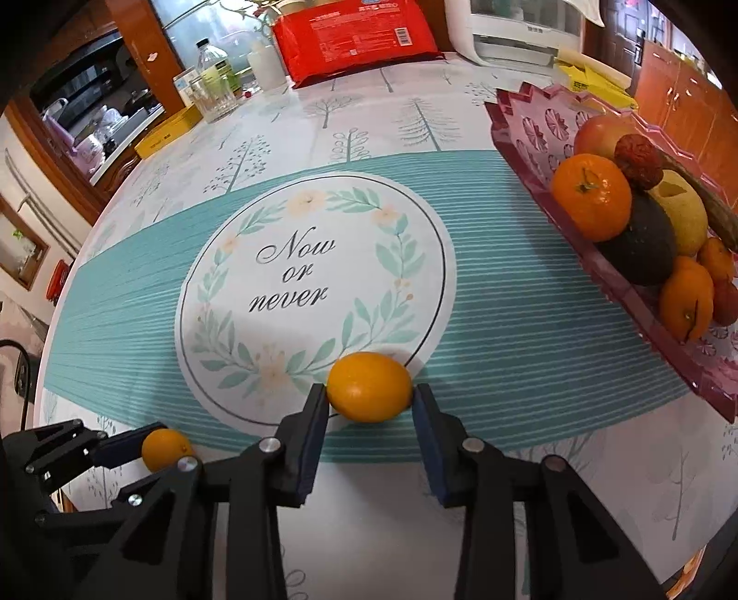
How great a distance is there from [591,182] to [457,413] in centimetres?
12.3

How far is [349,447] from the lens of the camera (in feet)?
0.403

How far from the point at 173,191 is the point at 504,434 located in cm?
43.0

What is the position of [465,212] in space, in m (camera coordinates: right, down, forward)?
(0.063, -0.070, 0.171)

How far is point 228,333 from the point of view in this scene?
0.163m

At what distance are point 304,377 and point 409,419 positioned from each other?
5.7 centimetres

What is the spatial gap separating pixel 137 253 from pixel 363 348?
11.67 inches

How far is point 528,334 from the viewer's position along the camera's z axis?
130mm

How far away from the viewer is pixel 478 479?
62 mm

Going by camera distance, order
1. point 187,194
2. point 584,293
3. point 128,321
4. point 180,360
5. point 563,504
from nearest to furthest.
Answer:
point 563,504 → point 584,293 → point 180,360 → point 128,321 → point 187,194

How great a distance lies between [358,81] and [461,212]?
1.185 feet

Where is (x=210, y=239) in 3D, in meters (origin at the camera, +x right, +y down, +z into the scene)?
(-0.138, -0.067, 0.209)

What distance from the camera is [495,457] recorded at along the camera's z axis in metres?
0.070

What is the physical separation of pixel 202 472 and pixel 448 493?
7.2 cm

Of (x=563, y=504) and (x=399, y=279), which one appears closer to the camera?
(x=563, y=504)

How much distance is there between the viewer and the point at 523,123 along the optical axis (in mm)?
133

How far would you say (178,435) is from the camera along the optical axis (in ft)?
0.398

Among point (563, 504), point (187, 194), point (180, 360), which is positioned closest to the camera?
point (563, 504)

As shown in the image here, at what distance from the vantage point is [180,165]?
0.325 meters

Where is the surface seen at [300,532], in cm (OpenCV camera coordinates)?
(-3.4, 10.6, 10.6)

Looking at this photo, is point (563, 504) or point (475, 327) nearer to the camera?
point (563, 504)

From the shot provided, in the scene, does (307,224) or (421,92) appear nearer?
(307,224)

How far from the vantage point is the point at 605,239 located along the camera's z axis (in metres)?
0.095

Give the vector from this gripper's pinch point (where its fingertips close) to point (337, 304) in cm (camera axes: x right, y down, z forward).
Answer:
(-1.9, -4.4, 2.8)

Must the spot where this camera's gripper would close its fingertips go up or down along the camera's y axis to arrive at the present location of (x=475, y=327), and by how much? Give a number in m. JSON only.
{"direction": "up", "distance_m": 0.031}

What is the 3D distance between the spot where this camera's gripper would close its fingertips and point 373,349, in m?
0.024

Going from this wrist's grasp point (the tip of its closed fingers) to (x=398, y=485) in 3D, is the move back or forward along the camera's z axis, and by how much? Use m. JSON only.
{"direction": "back", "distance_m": 0.018}
